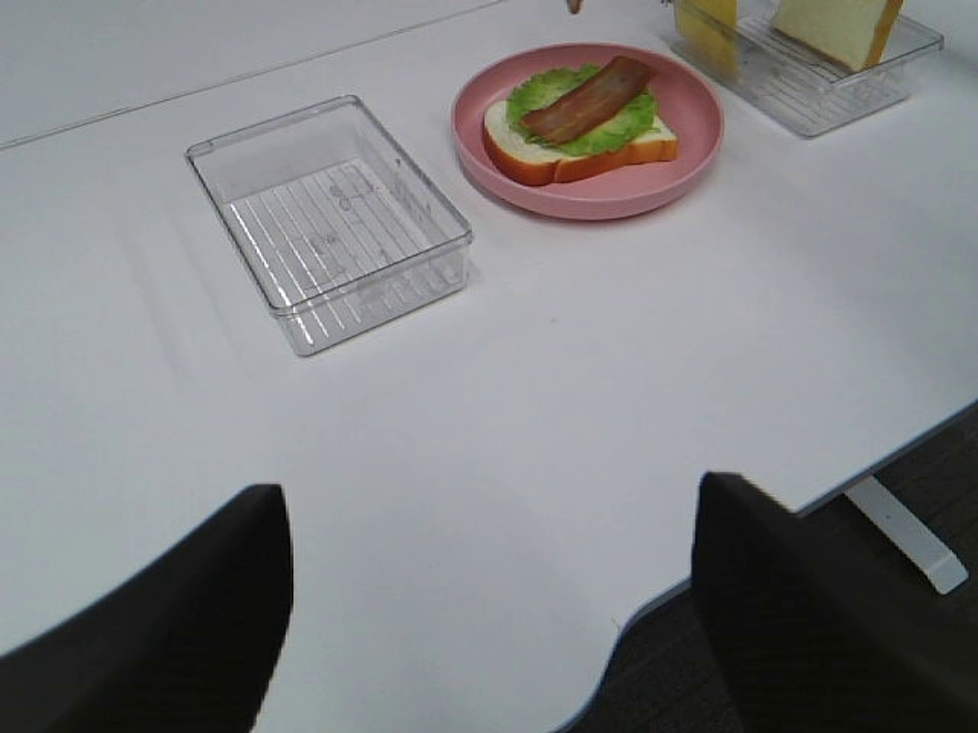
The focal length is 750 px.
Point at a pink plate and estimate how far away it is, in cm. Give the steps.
Position in the image: (633, 190)
Edges: (454, 131), (722, 131)
Size in the image = 722 − 454 = 268 px
Real size ≈ 20.5 cm
Distance from the camera = focal length × real size / size in the image = 750 × 20.5 / 268 = 57.4 cm
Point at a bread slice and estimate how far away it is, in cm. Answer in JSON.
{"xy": [531, 164], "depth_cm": 55.7}
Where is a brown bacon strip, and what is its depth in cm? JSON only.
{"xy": [616, 84], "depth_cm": 59.9}
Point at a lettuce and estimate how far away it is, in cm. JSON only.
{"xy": [541, 90], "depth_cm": 61.1}
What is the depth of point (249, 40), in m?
0.735
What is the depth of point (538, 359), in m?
0.463
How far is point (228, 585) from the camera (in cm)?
9.4
